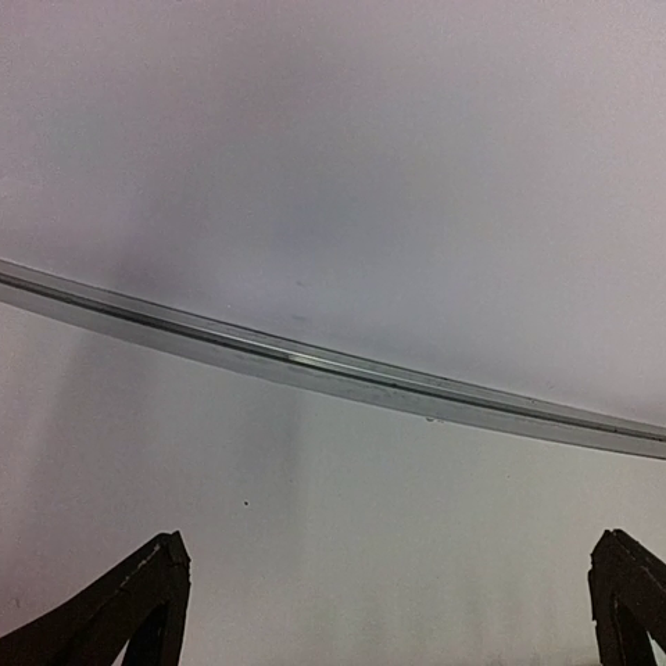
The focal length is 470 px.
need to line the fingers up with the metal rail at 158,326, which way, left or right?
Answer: left
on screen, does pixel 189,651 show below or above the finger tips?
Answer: below
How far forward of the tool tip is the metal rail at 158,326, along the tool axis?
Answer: 8.4 inches
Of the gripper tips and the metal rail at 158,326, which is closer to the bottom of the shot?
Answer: the gripper tips
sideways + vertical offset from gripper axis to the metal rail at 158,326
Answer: left: 6.5 inches, then down: 1.7 inches
